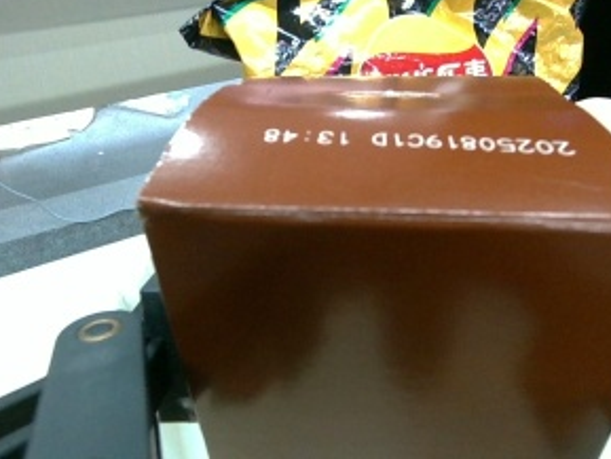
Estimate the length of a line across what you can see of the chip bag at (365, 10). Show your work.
Actual size ≈ 14.4 cm
Opposite edges: (212, 2), (575, 23)
Size in the image = √((575 − 212)² + (23 − 2)²) = 364 px
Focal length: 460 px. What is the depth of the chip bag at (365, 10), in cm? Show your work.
Distance = focal length × actual size ÷ size in the image = 460 × 14.4 ÷ 364 = 18.2 cm
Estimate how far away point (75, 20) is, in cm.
118.1
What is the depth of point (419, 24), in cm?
17.6
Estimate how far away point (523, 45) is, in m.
0.193
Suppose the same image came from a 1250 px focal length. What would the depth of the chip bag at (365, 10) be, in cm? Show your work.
Distance = focal length × actual size ÷ size in the image = 1250 × 14.4 ÷ 364 = 49.5 cm
